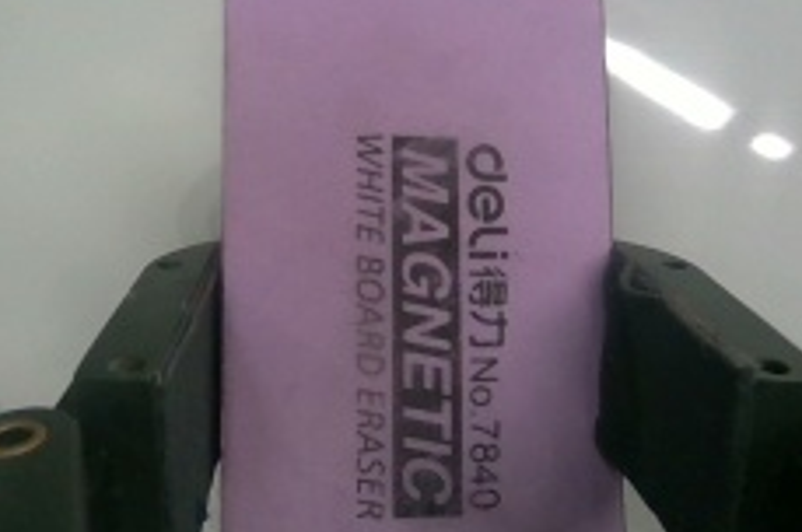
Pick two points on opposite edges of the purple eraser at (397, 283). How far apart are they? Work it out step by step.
True size ≈ 4.4 cm
Edge pixels: (225, 283), (600, 283)
Apparent size = 600 − 225 = 375 px
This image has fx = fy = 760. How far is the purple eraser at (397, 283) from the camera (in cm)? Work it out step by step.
Distance = focal length × true size ÷ apparent size = 760 × 4.4 ÷ 375 = 8.9 cm
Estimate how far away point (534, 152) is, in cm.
9.0
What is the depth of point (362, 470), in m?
0.09
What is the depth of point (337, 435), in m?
0.09
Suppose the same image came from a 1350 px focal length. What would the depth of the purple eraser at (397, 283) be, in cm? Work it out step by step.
Distance = focal length × true size ÷ apparent size = 1350 × 4.4 ÷ 375 = 15.8 cm
